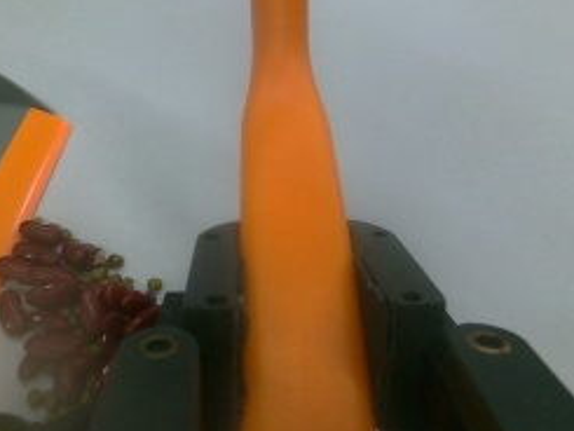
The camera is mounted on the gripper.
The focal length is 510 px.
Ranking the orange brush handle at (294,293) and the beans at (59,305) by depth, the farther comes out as the beans.
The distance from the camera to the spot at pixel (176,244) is 17.2 cm.
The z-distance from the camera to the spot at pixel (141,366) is 6.5 cm.
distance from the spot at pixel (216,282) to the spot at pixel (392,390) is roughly 3.3 cm
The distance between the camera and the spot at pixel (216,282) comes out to 8.5 cm.
